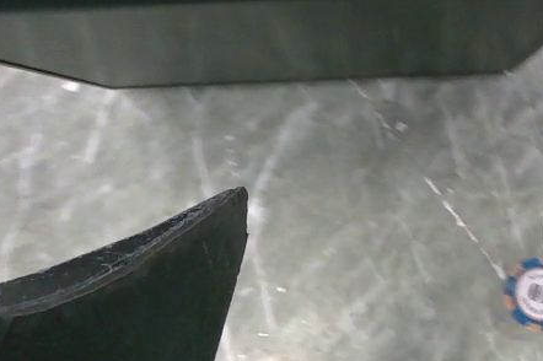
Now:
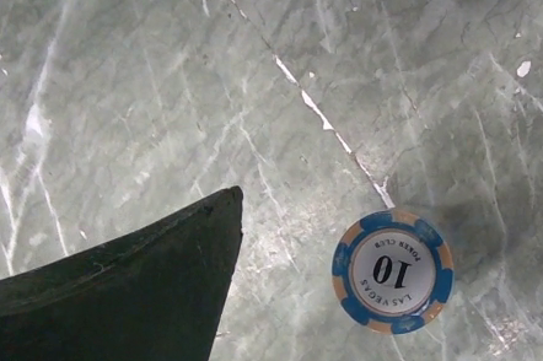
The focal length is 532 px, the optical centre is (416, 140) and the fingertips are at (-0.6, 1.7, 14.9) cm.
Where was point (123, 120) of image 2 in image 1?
[318, 212]
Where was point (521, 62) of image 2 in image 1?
out of view
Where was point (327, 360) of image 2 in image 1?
out of view
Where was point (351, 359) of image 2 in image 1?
out of view
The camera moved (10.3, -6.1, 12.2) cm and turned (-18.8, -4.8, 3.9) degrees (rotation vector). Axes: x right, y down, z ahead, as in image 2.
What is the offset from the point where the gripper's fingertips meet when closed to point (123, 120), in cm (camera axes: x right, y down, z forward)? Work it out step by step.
Same point in image 1: (318, 212)
Lens distortion: small
Without the rotation = (318, 212) rotated by (18.8, 4.8, -3.9) degrees = (362, 41)
Parallax in x = 362 - 123 = 239 px
Pixels from centre = 362 - 416 = -54 px
Depth = (focal length · move right - pixels from centre · move ahead) / parallax = (532 · 10.3 - (-54) · 12.2) / 239 = (5479.6 - (-658.8)) / 239 = 6138.4 / 239 = 25.7 cm
Right of the camera = (x - centre x) · depth / focal length = (123 - 416) · 25.7 / 532 = -14.2 cm
Down from the camera = (y - centre y) · depth / focal length = (120 - 140) · 25.7 / 532 = -1.0 cm
Offset = (right, down, depth) - fingertips = (-14.2, -1.0, 25.7) - (-0.6, 1.7, 14.9) = (-13.6, -2.7, 10.8) cm
Is that point where the fingertips would close? no
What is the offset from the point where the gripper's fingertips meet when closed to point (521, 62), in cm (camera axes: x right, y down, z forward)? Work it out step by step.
Same point in image 1: out of view, so can't triangulate
Estimated depth ≈ 23.8 cm
Right of the camera = (x - centre x) · depth / focal length = (521 - 416) · 23.8 / 532 = 4.7 cm
Down from the camera = (y - centre y) · depth / focal length = (62 - 140) · 23.8 / 532 = -3.5 cm
Offset = (right, down, depth) - fingertips = (4.7, -3.5, 23.8) - (-0.6, 1.7, 14.9) = (5.3, -5.2, 8.9) cm
Is that point where the fingertips would close? no
